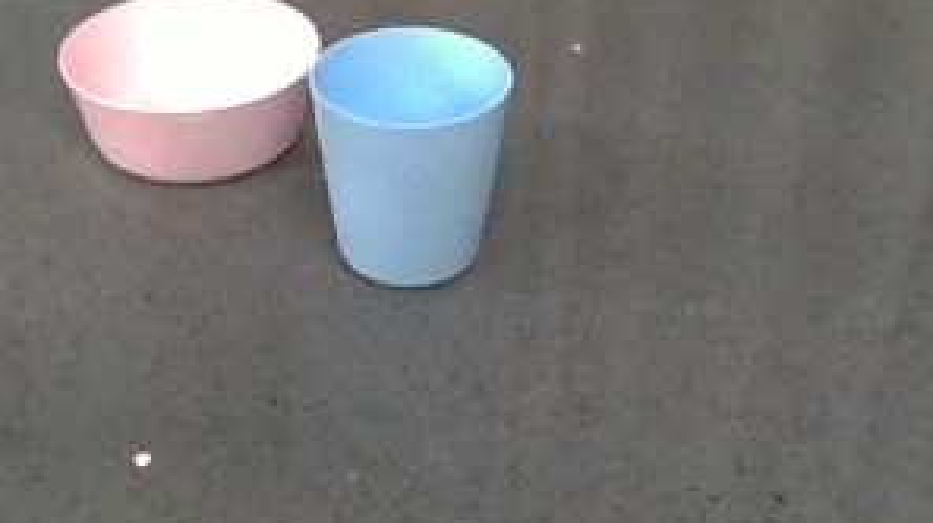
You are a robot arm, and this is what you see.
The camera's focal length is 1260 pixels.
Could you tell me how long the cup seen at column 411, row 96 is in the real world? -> Approx. 102 mm.
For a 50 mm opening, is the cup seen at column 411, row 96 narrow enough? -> No.
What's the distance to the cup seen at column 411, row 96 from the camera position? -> Approx. 509 mm.
